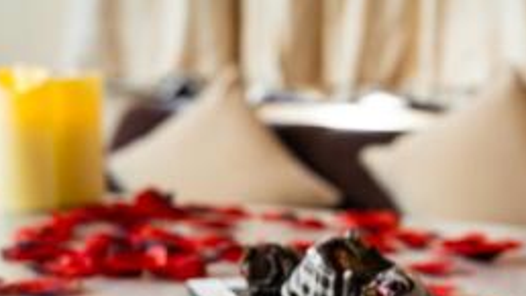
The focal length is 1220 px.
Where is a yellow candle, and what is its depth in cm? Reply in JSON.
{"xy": [41, 139], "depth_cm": 71.3}
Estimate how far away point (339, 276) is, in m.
0.476
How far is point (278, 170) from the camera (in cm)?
104.3
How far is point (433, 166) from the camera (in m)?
1.028
